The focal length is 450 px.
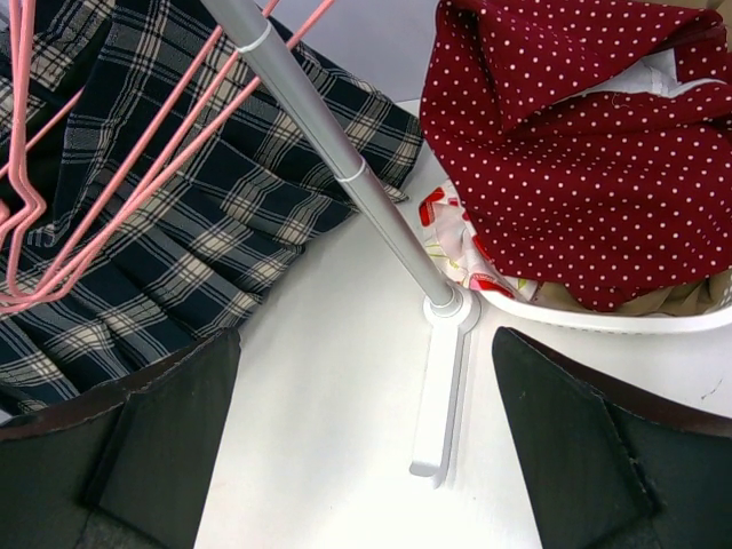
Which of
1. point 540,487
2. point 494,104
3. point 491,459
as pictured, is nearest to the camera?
point 540,487

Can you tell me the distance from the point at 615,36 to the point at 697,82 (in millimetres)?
78

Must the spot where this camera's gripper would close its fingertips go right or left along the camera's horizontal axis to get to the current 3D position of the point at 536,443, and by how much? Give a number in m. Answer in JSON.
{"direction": "right", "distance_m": 0.044}

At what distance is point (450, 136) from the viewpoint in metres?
0.376

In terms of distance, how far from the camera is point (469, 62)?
1.163ft

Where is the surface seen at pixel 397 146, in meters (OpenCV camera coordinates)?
(0.033, -0.161, 0.545)

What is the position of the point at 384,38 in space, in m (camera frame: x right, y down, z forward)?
(0.019, -0.327, 0.603)

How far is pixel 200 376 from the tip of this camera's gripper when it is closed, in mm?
54

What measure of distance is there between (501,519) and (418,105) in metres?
0.559

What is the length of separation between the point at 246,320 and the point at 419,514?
0.338m

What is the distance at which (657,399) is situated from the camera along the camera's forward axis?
8.4cm

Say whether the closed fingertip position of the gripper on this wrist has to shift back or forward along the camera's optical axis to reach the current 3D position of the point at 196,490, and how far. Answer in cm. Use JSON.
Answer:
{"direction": "back", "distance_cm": 3.7}

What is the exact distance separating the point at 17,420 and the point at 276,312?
0.538m

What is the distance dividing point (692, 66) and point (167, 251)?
49.9 centimetres

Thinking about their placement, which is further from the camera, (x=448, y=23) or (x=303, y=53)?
(x=303, y=53)

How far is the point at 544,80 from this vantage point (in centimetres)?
33.2

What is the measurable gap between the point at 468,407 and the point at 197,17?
16.57 inches

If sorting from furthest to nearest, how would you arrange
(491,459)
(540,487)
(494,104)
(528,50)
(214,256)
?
1. (214,256)
2. (491,459)
3. (494,104)
4. (528,50)
5. (540,487)

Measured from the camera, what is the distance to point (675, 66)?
1.192 feet

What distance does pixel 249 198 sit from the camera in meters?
0.482

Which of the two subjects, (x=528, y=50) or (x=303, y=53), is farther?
(x=303, y=53)

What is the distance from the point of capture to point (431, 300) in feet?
1.512

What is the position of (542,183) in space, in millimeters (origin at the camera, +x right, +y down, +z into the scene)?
(134, -74, 346)

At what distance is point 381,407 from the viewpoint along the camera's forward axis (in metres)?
0.486

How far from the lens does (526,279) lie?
0.417 meters

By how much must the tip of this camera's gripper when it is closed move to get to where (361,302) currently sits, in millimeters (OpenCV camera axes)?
(-9, 9, 409)
